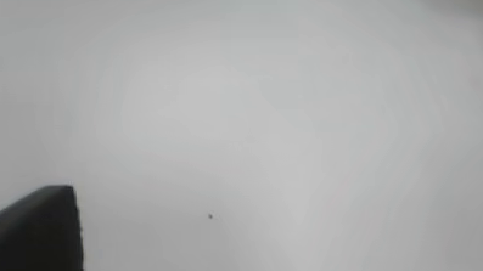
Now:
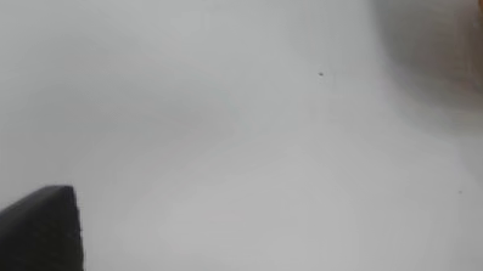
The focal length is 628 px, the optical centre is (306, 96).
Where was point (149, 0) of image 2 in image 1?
out of view
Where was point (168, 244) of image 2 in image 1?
[158, 138]
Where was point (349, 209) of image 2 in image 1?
[355, 101]
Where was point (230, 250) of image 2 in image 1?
[225, 146]
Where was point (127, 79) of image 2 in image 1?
out of view
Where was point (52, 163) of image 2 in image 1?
[25, 44]
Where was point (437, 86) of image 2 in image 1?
out of view
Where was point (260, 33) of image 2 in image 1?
out of view
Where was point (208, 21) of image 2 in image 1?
out of view
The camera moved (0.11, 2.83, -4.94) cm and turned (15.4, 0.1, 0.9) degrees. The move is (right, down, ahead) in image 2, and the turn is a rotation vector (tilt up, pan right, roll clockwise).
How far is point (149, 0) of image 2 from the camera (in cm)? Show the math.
Same point in image 1: out of view, so can't triangulate
Estimated depth ~ 51.9 cm
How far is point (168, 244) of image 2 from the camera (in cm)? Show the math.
Same point in image 1: (158, 138)
Lens distortion: small
Without the rotation = (158, 138) rotated by (-15.4, -0.1, -0.9) degrees = (150, 318)
Shift in y = 318 - 244 = 74 px
Pixels from centre = 318 - 96 = 222 px
Depth = (focal length * move down - pixels from centre * move ahead) / shift = (628 * 2.83 - 222 * (-4.94)) / 74 = (1777.24 - (-1096.68)) / 74 = 2873.92 / 74 = 38.8 cm
